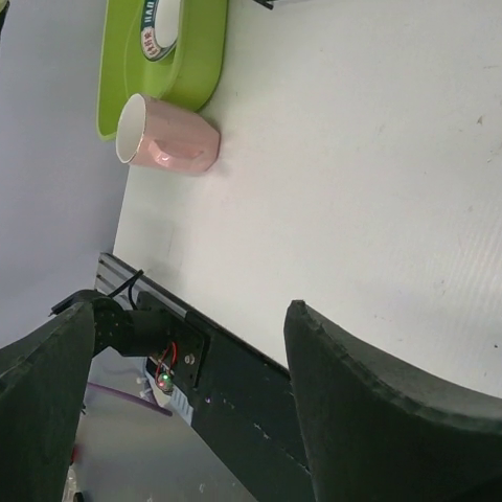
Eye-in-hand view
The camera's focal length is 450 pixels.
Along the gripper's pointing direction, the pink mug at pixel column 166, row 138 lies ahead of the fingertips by 0.35 m.
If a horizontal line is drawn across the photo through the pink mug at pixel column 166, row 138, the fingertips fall below it.
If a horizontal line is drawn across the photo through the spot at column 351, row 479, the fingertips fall above it.
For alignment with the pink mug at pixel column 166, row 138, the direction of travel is left.
